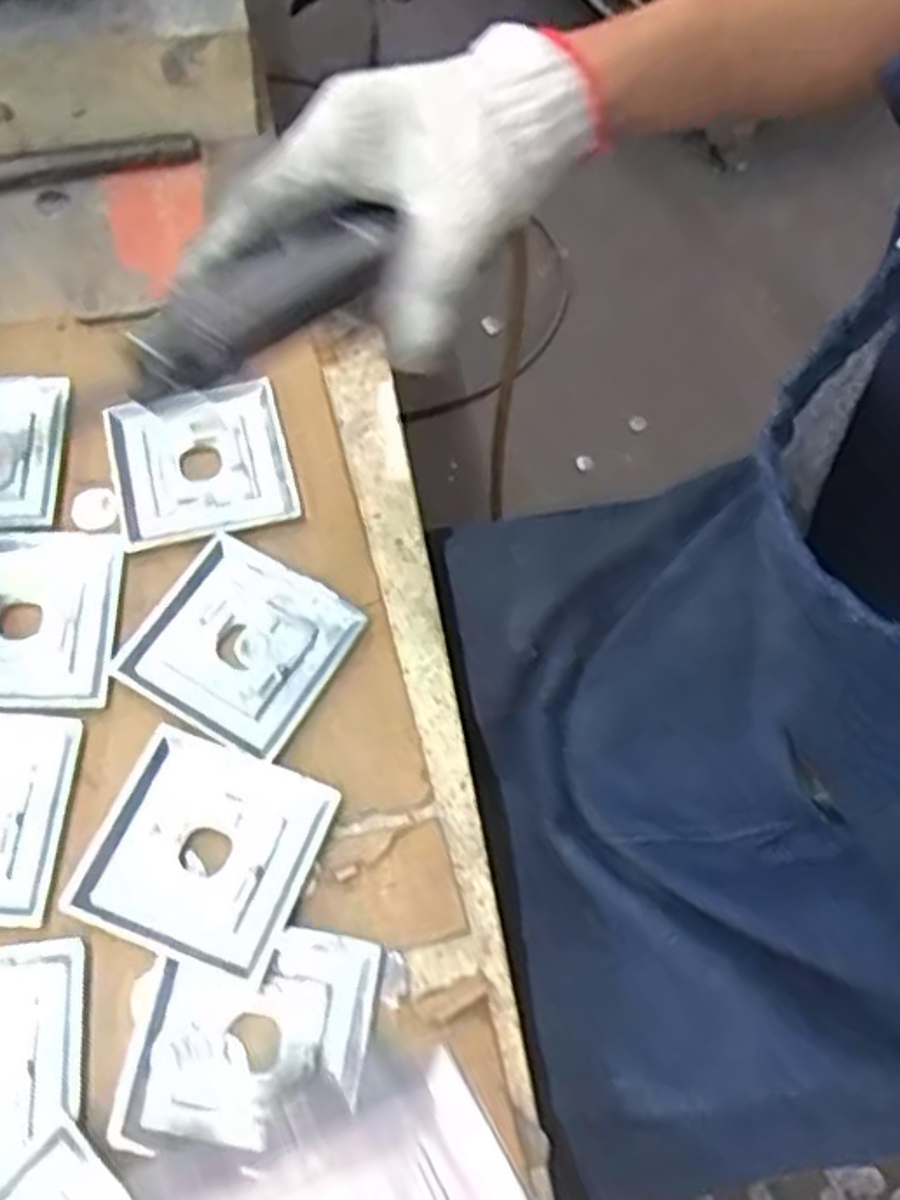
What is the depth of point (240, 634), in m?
0.475
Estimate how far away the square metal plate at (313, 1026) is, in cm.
40.3
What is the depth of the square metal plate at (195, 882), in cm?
43.2
